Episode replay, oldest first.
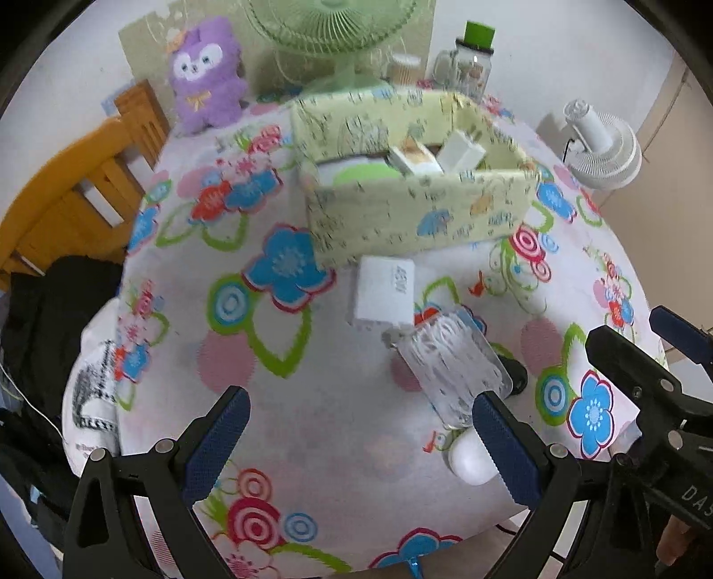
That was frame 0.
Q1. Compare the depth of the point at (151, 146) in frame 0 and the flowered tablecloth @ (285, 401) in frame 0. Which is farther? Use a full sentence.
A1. Ranking the point at (151, 146) in frame 0 and the flowered tablecloth @ (285, 401) in frame 0 by depth, the farther comes out as the point at (151, 146) in frame 0.

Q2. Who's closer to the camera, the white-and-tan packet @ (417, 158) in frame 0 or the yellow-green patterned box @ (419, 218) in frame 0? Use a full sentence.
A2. From the camera's viewpoint, the closer of the white-and-tan packet @ (417, 158) in frame 0 and the yellow-green patterned box @ (419, 218) in frame 0 is the yellow-green patterned box.

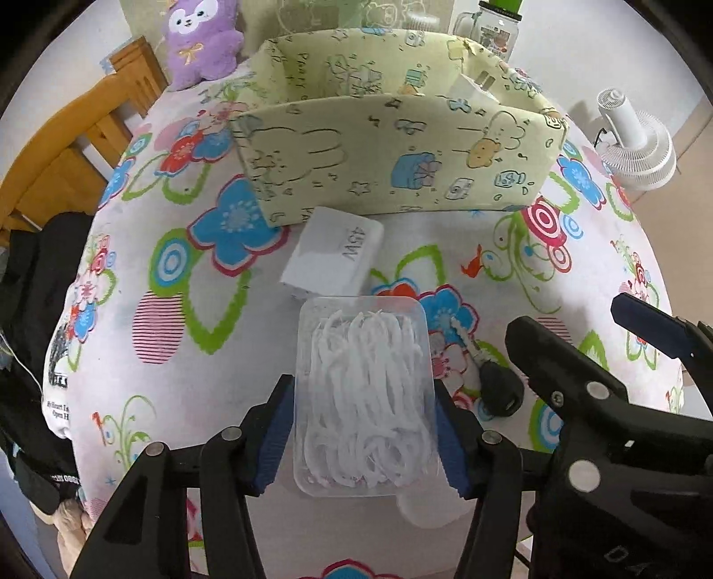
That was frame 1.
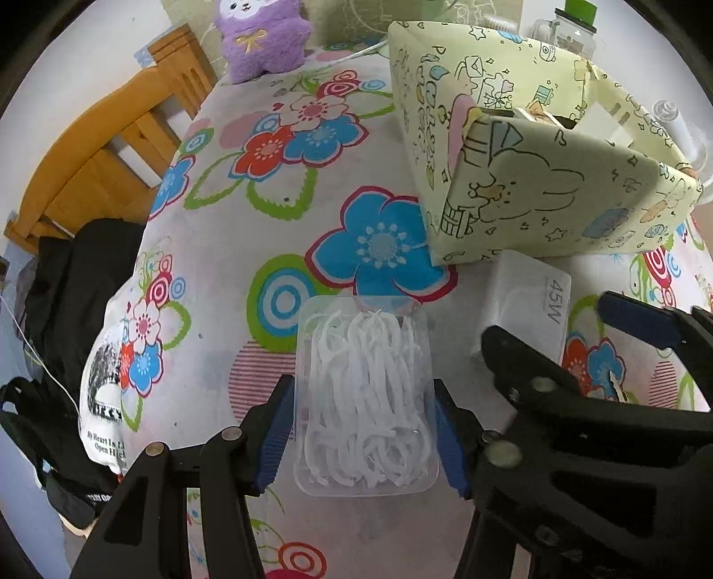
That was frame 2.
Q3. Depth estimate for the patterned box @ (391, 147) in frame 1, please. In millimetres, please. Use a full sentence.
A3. Along the camera's viewing axis, the patterned box @ (391, 147) in frame 1 is 121 millimeters out.

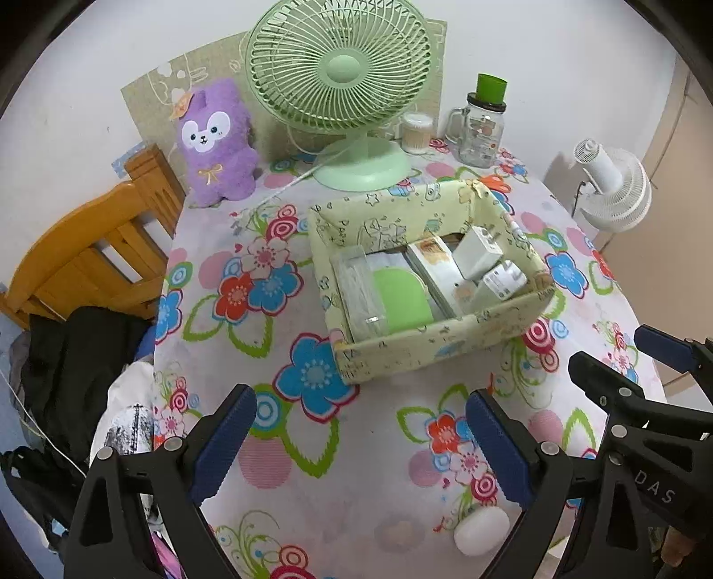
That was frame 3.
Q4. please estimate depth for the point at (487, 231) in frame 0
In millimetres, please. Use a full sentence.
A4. Seen from the camera, the point at (487, 231) in frame 0 lies at a depth of 229 millimeters.

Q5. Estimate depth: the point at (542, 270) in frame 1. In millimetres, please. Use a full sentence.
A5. The camera sees the point at (542, 270) in frame 1 at a depth of 179 millimeters.

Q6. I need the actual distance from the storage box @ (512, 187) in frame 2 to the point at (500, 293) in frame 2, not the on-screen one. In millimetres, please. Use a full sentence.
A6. Measured in 3D, the distance from the storage box @ (512, 187) in frame 2 to the point at (500, 293) in frame 2 is 54 millimeters.

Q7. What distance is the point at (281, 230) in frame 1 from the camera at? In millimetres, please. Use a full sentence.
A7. Along the camera's viewing axis, the point at (281, 230) in frame 1 is 183 millimeters out.

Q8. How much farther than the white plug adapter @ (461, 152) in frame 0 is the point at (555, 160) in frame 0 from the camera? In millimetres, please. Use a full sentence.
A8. From the viewpoint, the point at (555, 160) in frame 0 is farther than the white plug adapter @ (461, 152) in frame 0 by approximately 117 millimeters.

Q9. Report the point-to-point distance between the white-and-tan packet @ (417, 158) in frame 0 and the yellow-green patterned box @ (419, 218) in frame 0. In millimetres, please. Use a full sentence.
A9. The distance of the white-and-tan packet @ (417, 158) in frame 0 from the yellow-green patterned box @ (419, 218) in frame 0 is about 120 millimeters.

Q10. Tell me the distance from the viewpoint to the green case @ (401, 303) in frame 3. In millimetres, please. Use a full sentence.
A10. By my estimate, the green case @ (401, 303) in frame 3 is 266 millimeters from the camera.

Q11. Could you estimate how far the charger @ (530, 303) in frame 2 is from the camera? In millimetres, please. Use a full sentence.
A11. The range from the camera to the charger @ (530, 303) in frame 2 is 113 millimeters.

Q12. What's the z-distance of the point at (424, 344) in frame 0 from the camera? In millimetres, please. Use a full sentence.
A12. The estimated depth of the point at (424, 344) in frame 0 from the camera is 203 millimeters.

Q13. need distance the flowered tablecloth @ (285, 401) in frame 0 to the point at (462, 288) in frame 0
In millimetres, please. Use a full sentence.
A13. Going straight from the flowered tablecloth @ (285, 401) in frame 0 to the point at (462, 288) in frame 0 covers 181 millimeters.

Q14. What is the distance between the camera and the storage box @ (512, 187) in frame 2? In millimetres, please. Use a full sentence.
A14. The range from the camera to the storage box @ (512, 187) in frame 2 is 81 millimeters.

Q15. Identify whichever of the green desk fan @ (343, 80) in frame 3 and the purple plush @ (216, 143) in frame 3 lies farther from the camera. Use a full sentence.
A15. Between the green desk fan @ (343, 80) in frame 3 and the purple plush @ (216, 143) in frame 3, the one lying at greater depth is the purple plush.

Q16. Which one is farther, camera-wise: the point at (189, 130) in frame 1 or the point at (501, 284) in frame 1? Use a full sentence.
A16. Between the point at (189, 130) in frame 1 and the point at (501, 284) in frame 1, the greater distance from the camera belongs to the point at (189, 130) in frame 1.

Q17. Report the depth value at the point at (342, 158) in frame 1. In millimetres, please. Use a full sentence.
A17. By my estimate, the point at (342, 158) in frame 1 is 126 millimeters from the camera.

